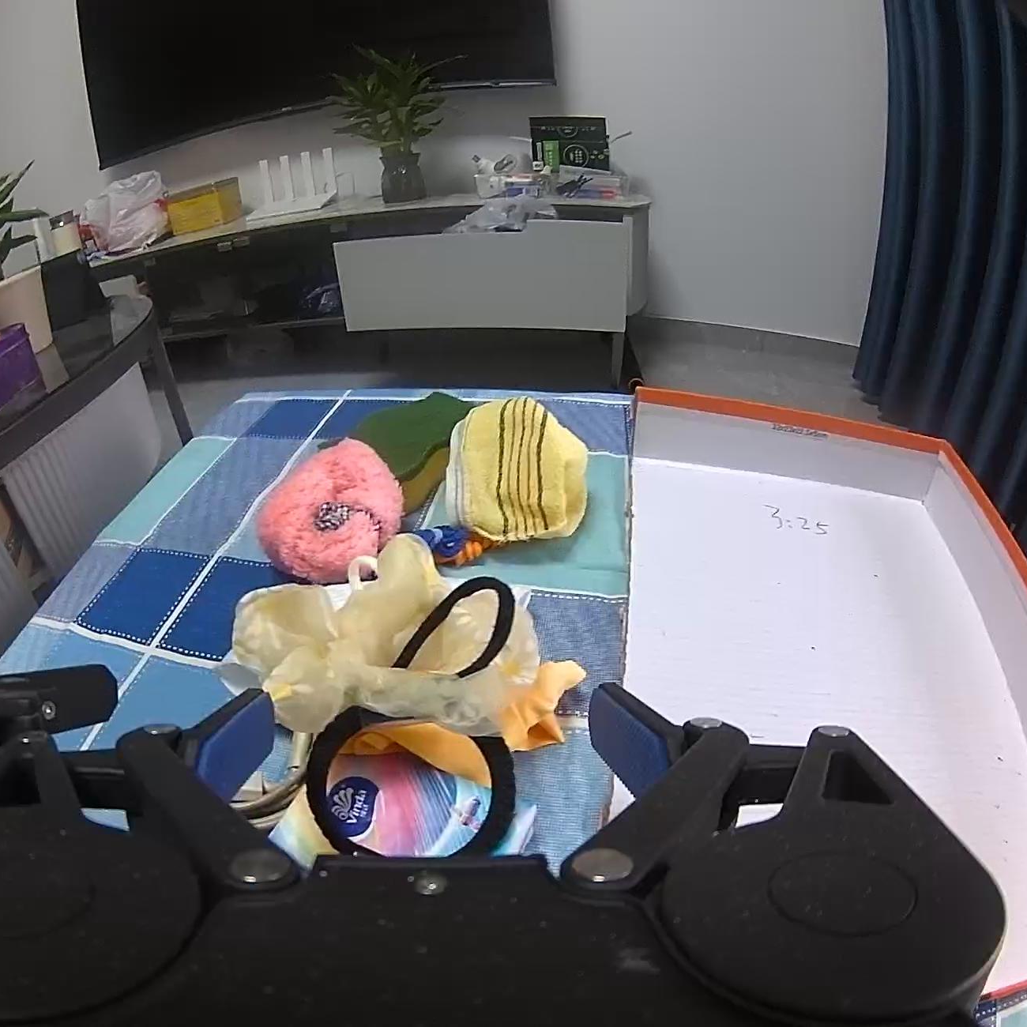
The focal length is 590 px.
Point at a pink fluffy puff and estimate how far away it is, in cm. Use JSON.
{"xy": [336, 508], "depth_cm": 28.3}
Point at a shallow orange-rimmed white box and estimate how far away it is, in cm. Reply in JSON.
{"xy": [819, 568], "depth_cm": 26.4}
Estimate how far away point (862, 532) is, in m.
0.281
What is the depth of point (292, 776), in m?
0.207
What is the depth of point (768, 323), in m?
1.375
